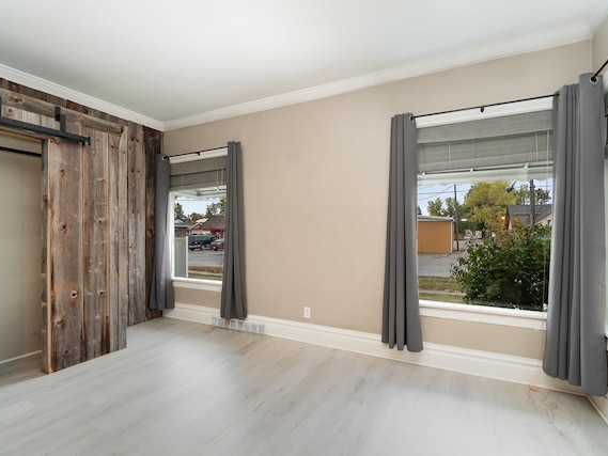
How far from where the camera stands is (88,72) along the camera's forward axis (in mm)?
2872

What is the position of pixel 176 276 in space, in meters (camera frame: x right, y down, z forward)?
(-1.79, 0.68, 4.30)

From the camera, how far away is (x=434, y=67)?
2.54 meters

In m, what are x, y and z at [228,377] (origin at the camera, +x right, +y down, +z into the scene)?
(-0.61, 1.22, 2.46)

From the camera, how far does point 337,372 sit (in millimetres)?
2513

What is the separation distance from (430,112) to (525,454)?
8.08 feet

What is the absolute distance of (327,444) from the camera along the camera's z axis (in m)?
1.68

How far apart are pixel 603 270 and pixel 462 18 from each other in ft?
6.33

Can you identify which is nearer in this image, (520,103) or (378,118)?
(520,103)

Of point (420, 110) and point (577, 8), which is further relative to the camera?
point (420, 110)

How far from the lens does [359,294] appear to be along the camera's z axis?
2.90 metres

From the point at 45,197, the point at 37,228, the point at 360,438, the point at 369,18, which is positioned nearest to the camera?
the point at 360,438

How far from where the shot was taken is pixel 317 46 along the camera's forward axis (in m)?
2.41

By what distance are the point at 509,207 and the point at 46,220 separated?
152 inches

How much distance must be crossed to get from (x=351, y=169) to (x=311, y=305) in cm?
148

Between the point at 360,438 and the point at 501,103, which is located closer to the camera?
the point at 360,438

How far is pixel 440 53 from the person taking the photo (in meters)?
2.45

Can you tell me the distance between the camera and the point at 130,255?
3.89 meters

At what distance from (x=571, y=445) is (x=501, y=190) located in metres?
1.77

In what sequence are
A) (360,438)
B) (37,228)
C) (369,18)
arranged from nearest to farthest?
(360,438), (369,18), (37,228)

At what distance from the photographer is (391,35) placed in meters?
2.25

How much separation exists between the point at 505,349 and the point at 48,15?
4.16 metres

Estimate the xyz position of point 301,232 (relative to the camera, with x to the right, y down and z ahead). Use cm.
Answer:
(-2, 5, 322)
